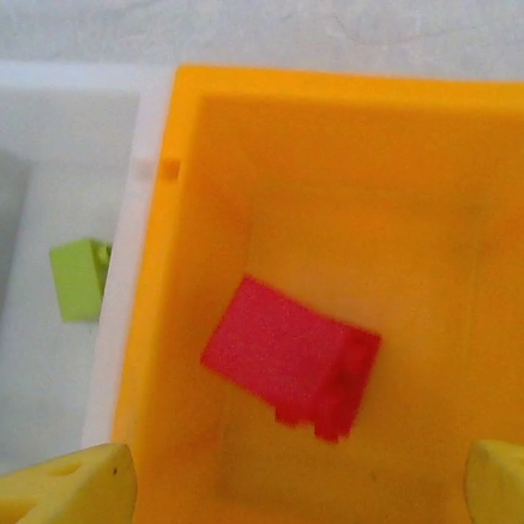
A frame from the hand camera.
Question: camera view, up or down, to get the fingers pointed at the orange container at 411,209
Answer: Up

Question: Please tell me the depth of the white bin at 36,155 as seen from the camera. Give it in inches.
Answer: 8.9 inches

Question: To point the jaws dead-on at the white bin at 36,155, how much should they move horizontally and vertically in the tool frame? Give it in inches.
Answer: Left 4.9 inches and up 1.2 inches

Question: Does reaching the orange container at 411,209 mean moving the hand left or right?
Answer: Right

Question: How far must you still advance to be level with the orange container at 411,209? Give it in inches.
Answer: 5.1 inches

